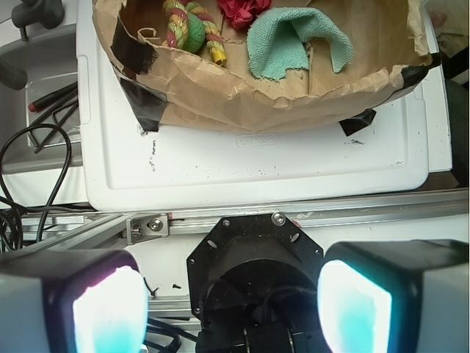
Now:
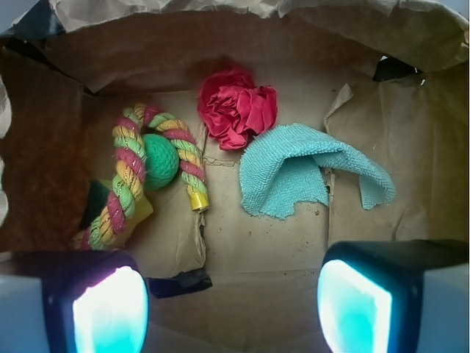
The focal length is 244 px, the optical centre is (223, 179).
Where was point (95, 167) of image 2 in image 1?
hidden
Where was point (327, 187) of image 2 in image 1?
[308, 56]
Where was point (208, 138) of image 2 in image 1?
[224, 23]
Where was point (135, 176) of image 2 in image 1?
[183, 22]
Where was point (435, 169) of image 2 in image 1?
[380, 38]
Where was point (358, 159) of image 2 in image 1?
[325, 20]
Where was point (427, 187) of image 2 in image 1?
[377, 53]
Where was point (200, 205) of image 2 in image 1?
[221, 57]
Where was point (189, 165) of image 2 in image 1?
[212, 35]
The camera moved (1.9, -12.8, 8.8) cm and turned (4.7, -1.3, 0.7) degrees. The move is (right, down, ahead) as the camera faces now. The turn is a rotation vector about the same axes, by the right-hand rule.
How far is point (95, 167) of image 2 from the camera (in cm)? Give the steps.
In image 1: hidden, so can't triangulate
Estimated depth ≈ 20.2 cm
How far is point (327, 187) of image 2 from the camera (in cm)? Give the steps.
In image 1: (308, 56)
Lens distortion: small
Corrected for the turn = (308, 56) rotated by (-4.7, 1.3, -0.7) degrees = (310, 78)
Parallax in y = 78 - 187 = -109 px
Pixels from centre = 78 - 179 = -101 px
Depth = (focal length × move down - pixels from centre × move ahead) / parallax = (244 × (-12.8) - (-101) × 8.8) / (-109) = (-3123.2 - (-888.8)) / (-109) = -2234.4 / (-109) = 20.5 cm
